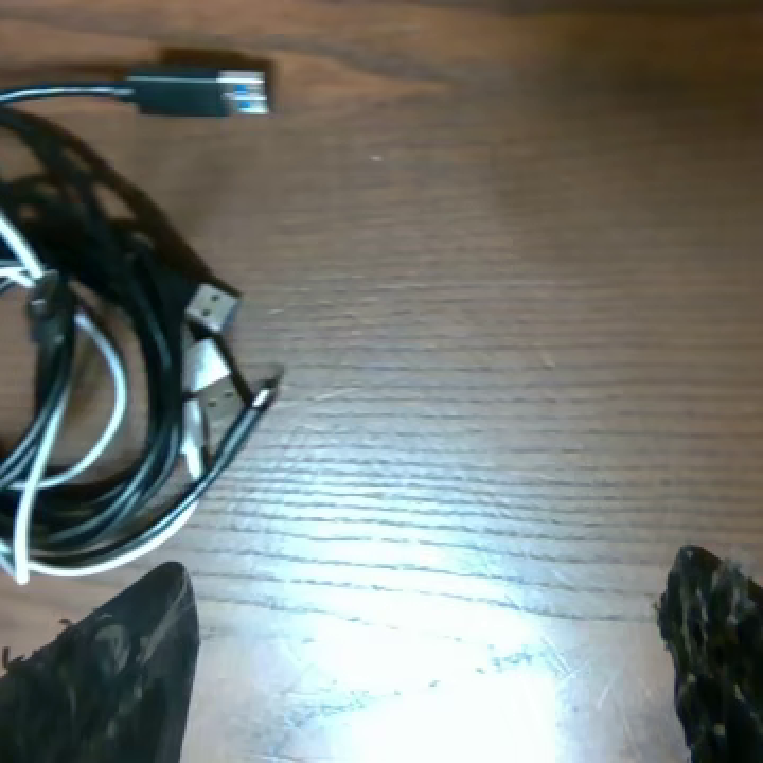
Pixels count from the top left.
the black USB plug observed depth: 0.207 metres.
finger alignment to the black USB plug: Left by 0.074 metres and up by 0.064 metres.
